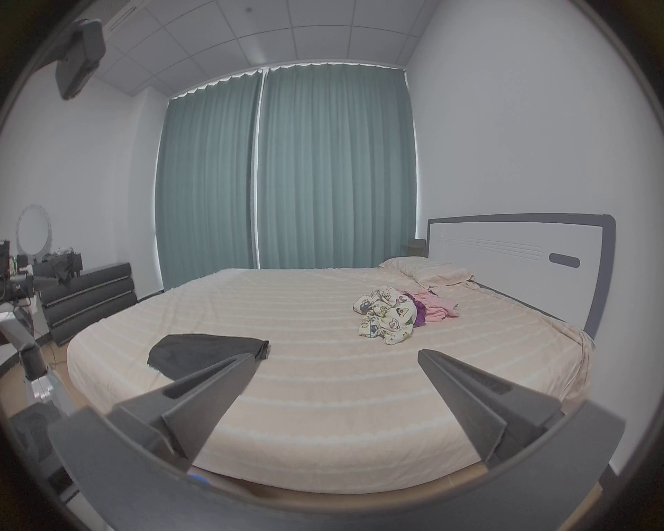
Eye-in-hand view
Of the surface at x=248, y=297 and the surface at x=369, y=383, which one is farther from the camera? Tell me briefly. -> The surface at x=248, y=297 sits farther back.
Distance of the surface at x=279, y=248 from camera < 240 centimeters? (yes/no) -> yes
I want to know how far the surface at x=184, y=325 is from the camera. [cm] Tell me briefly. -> The surface at x=184, y=325 sits about 56.4 centimeters away.
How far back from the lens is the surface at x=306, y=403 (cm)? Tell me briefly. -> Looks like 31.0 centimeters.
